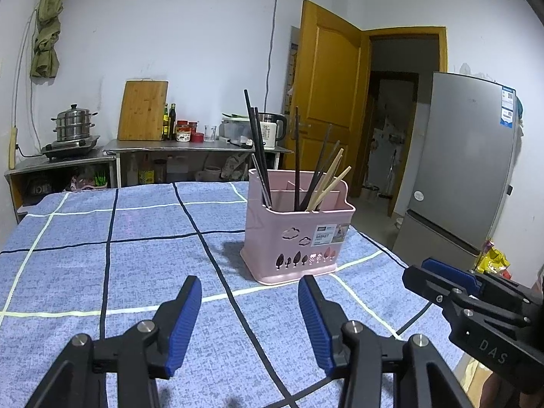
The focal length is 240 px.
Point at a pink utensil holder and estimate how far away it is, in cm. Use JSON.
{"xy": [278, 234], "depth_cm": 29.2}
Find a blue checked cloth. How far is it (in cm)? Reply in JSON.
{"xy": [71, 277], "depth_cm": 25.9}
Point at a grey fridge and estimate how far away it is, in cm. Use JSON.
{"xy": [446, 201], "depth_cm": 82.1}
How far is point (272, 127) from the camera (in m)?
1.40
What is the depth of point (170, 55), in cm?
131.9
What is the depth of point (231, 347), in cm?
21.8
